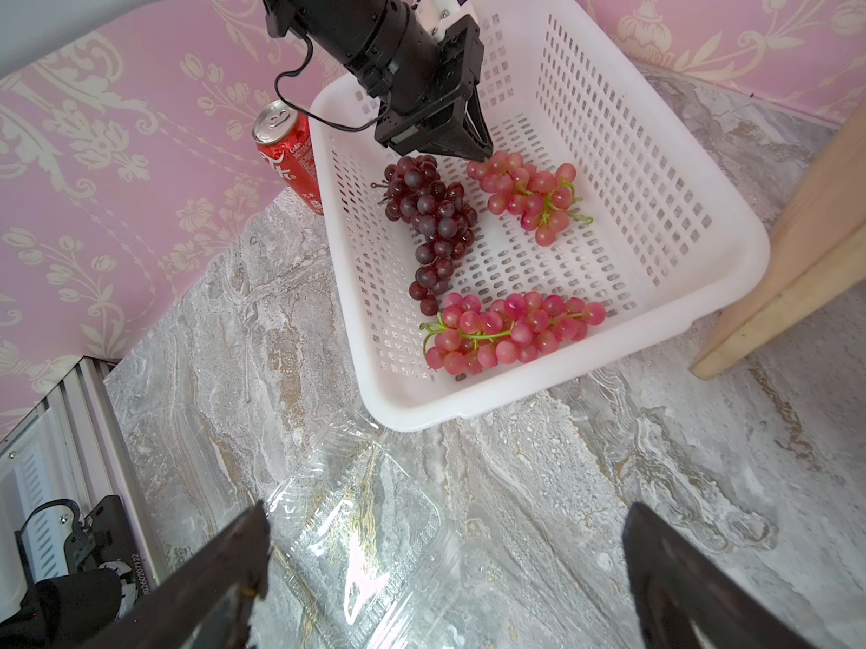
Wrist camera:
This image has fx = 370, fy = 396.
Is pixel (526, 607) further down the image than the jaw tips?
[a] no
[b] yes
[b] yes
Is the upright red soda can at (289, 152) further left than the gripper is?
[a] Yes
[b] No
[a] Yes
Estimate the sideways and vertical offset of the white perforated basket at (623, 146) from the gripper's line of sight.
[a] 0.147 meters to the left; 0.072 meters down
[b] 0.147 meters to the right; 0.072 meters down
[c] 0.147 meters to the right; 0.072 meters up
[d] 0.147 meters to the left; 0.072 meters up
[c] 0.147 meters to the right; 0.072 meters up
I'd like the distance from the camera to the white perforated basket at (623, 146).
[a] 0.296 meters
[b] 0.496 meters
[a] 0.296 meters
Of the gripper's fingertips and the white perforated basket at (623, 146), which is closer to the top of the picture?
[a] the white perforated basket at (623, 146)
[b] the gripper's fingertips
[a] the white perforated basket at (623, 146)
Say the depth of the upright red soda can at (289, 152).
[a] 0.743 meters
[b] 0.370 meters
[b] 0.370 meters
